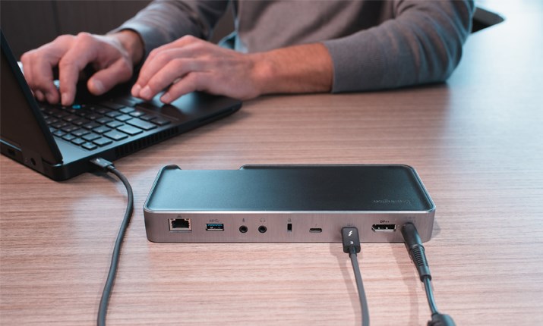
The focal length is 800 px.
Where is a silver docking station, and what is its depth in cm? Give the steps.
Pixel: (287, 203)
Opposite edges: (143, 208), (433, 203)
Apparent span = √((433 - 143)² + (208 - 203)²) = 290 px
Real span ≈ 25.0 cm
Distance = focal length · real span / apparent span = 800 · 25.0 / 290 = 69.0 cm
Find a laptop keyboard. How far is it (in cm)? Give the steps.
Pixel: (99, 122)
Opposite edges: (47, 123), (170, 120)
Apparent span = √((170 - 47)² + (123 - 120)²) = 123 px
Real span ≈ 13.4 cm
Distance = focal length · real span / apparent span = 800 · 13.4 / 123 = 87.2 cm
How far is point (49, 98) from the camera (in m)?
0.929
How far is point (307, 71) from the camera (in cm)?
100.3
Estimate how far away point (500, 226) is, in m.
0.707
